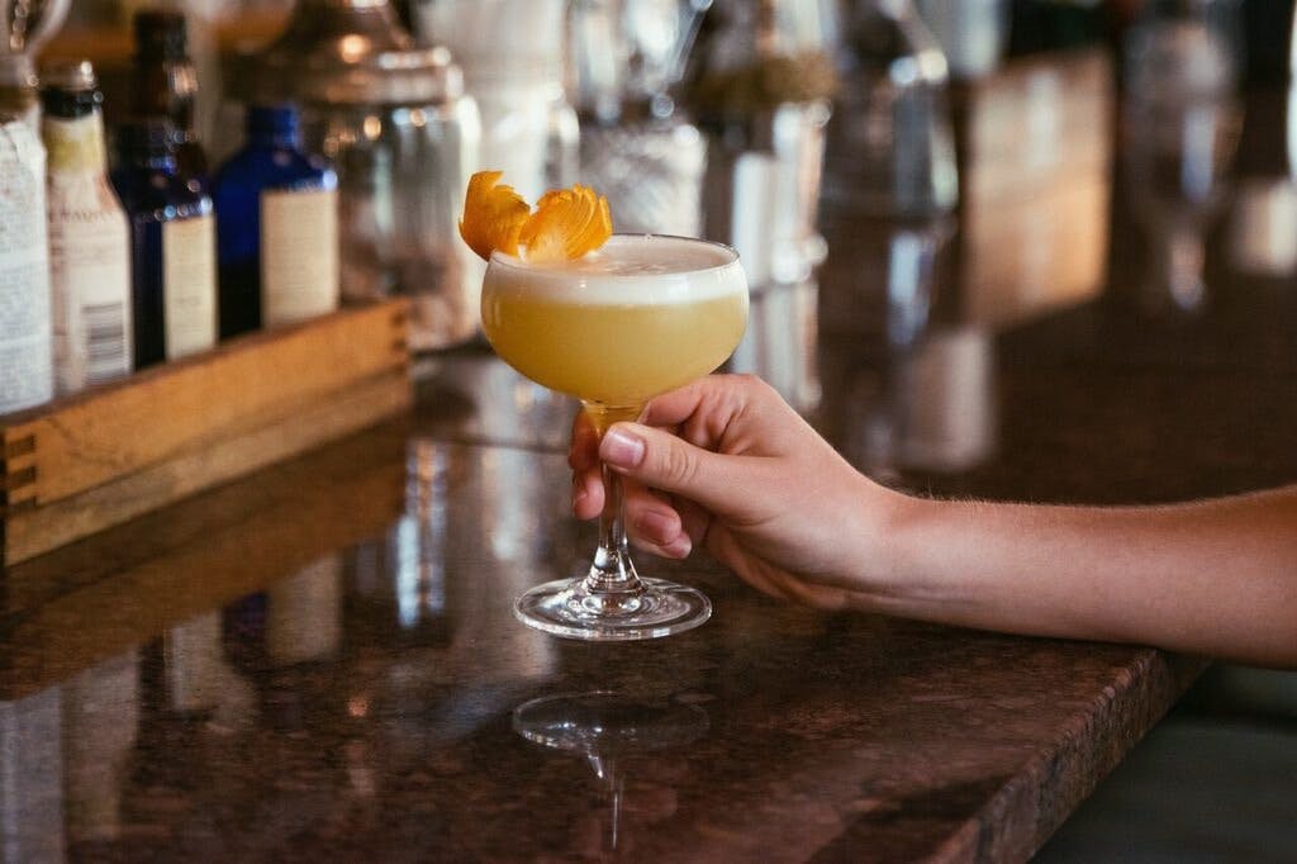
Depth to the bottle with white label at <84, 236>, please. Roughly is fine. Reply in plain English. The bottle with white label at <84, 236> sits about 125 centimetres away.
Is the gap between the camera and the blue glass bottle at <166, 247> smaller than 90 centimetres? no
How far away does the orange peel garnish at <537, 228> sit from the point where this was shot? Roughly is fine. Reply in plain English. Estimated at 111 centimetres.
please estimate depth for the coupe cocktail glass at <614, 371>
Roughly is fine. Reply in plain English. 112 centimetres, roughly.
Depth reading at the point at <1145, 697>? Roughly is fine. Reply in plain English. I'd say 112 centimetres.
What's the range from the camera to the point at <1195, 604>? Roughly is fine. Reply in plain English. It's roughly 112 centimetres from the lens.
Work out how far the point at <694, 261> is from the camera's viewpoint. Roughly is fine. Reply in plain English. Estimated at 114 centimetres.
